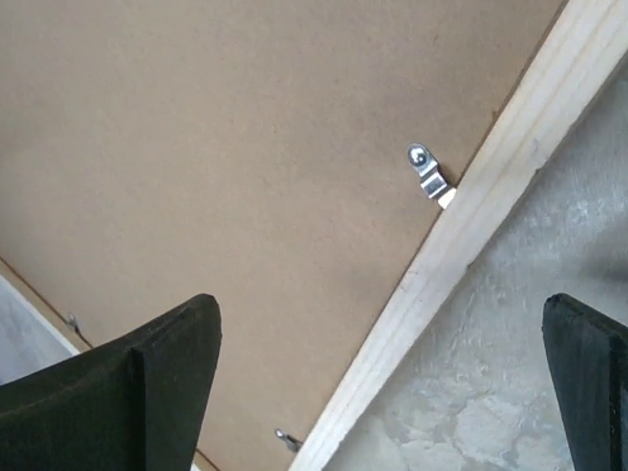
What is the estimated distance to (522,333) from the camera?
0.555ft

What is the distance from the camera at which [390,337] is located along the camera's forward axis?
207 mm

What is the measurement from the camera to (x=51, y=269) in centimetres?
42.1

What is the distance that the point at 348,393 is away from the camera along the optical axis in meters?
0.24

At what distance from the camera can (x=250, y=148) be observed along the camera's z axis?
0.706 ft

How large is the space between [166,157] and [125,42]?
4.9 cm

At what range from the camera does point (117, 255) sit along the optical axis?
1.106 ft

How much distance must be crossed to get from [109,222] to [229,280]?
0.10 meters

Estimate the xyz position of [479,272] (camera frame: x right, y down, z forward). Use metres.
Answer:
(0.053, 0.012, 0.170)

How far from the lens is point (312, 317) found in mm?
240

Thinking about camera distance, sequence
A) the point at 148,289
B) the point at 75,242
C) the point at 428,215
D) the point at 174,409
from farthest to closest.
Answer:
the point at 75,242 > the point at 148,289 > the point at 428,215 > the point at 174,409

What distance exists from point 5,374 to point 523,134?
0.72 metres

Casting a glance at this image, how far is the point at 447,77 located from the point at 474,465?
6.09 inches

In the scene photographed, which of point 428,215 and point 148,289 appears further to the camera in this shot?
point 148,289

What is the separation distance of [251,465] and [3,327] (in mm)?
359

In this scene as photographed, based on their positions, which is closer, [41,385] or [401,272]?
[41,385]

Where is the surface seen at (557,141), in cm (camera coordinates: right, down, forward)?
(6.2, -2.4, 13.4)

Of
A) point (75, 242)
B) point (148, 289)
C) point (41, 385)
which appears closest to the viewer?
point (41, 385)

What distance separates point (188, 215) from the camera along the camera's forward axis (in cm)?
26.7

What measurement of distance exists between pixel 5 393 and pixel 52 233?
323 millimetres

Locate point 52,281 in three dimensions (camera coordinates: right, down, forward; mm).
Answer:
(-191, 35, 434)

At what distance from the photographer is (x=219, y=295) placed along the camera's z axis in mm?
282

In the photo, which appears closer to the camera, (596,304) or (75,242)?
(596,304)
